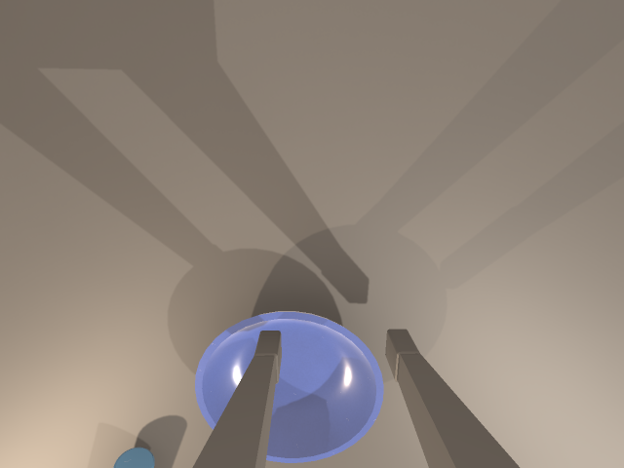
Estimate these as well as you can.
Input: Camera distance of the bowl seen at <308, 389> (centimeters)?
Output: It's 14.5 cm away.
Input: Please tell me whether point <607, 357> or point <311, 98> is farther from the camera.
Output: Looks like point <607, 357>.
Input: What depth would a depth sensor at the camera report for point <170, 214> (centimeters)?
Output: It's 12.4 cm away.
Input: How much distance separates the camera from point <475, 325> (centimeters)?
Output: Point <475, 325> sits about 13.8 cm away.
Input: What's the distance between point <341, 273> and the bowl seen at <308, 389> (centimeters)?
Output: The distance is about 6.1 cm.
